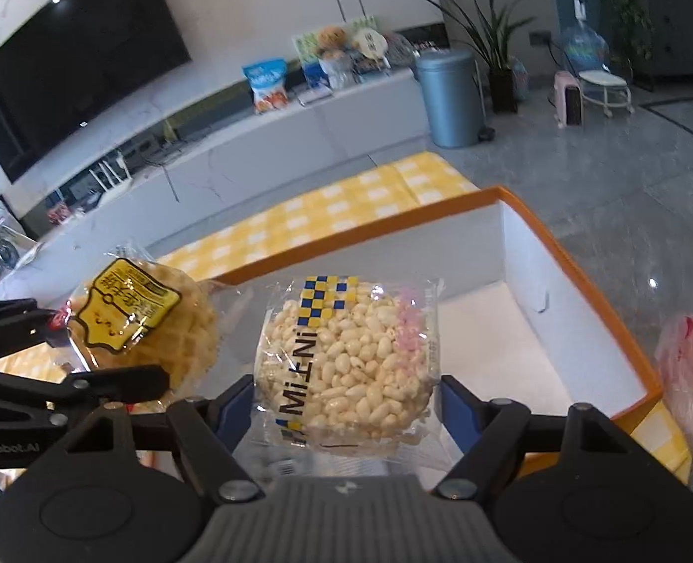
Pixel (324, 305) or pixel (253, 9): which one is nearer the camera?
pixel (324, 305)
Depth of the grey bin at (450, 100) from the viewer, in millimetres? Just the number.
1319
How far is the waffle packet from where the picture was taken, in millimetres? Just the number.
161
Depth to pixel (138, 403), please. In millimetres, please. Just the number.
145
